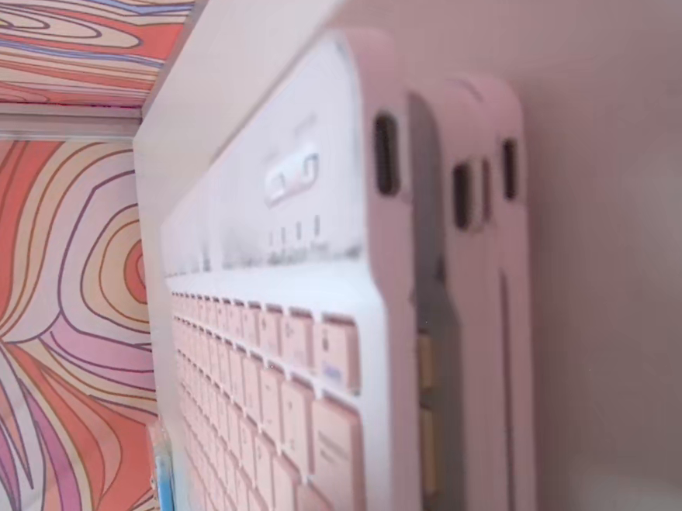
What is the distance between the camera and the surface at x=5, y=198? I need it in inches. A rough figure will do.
26 inches.

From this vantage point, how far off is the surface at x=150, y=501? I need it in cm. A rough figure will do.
74 centimetres.

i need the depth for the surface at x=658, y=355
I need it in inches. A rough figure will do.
3 inches.

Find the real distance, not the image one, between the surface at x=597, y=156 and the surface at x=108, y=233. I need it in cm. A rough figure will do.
73 centimetres.

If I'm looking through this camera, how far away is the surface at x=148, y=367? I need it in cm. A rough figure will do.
74 centimetres.

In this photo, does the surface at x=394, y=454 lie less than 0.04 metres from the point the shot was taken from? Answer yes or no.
No.

